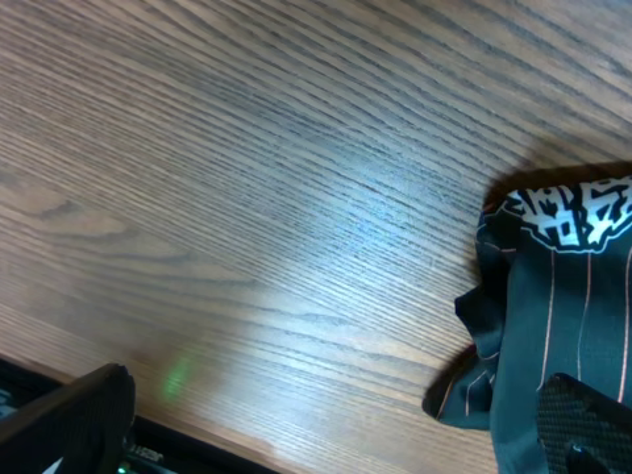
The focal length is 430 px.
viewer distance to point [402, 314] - 7.7 inches.
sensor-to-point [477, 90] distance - 5.0 inches.
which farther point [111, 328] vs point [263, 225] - Point [111, 328].
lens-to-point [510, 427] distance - 6.0 inches.
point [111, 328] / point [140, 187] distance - 4.8 inches.
